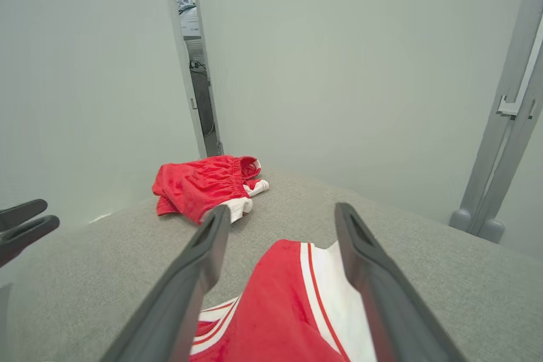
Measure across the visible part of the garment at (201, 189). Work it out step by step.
Physical size ≈ 19.4 cm
Edge pixels: (153, 191), (268, 187)
Apparent size = √((268 − 153)² + (191 − 187)²) = 115 px
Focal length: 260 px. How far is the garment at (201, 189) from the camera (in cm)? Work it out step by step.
Distance = focal length × physical size ÷ apparent size = 260 × 19.4 ÷ 115 = 43.9 cm
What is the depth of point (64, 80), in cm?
64.2
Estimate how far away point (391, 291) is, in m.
0.07
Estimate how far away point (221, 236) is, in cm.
9.5
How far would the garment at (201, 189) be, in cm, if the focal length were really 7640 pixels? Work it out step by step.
Distance = focal length × physical size ÷ apparent size = 7640 × 19.4 ÷ 115 = 1288.8 cm
